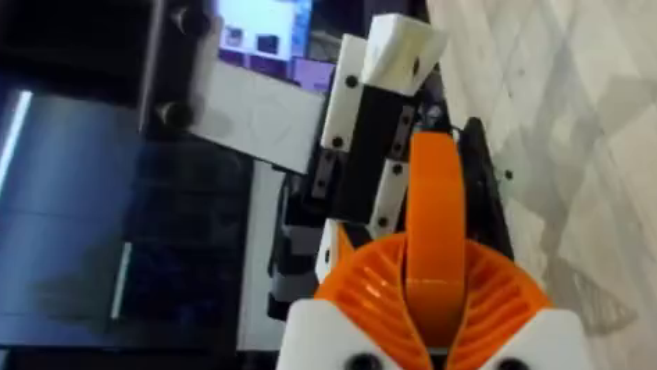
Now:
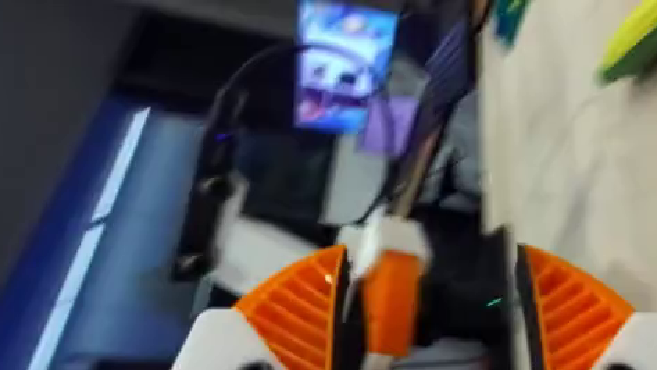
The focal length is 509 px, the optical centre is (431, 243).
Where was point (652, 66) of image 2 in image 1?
out of view
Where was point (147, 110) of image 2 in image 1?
[34, 95]
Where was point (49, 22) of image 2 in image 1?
out of view
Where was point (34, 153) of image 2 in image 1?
out of view
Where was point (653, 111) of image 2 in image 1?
out of view
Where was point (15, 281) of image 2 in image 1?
out of view
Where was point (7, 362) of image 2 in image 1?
out of view
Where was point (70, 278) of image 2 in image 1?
out of view
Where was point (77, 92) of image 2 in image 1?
out of view
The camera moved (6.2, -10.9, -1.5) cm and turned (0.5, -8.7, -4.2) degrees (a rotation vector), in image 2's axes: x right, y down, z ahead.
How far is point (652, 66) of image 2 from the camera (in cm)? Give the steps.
In image 1: out of view, so can't triangulate
Depth: about 35.3 cm
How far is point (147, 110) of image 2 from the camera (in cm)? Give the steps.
In image 1: (34, 95)
Lens distortion: small
With the camera's turn undone = (34, 95) rotated by (-0.5, 8.7, 4.2) degrees = (157, 90)
Parallax in y = 90 - 110 = -20 px
Pixels from centre = 90 - 243 = -153 px
Depth = (focal length * move down - pixels from centre * move ahead) / parallax = (509 * (-10.9) - (-153) * (-1.5)) / (-20) = (-5548.1 - 229.5) / (-20) = -5777.6 / (-20) = 288.9 cm
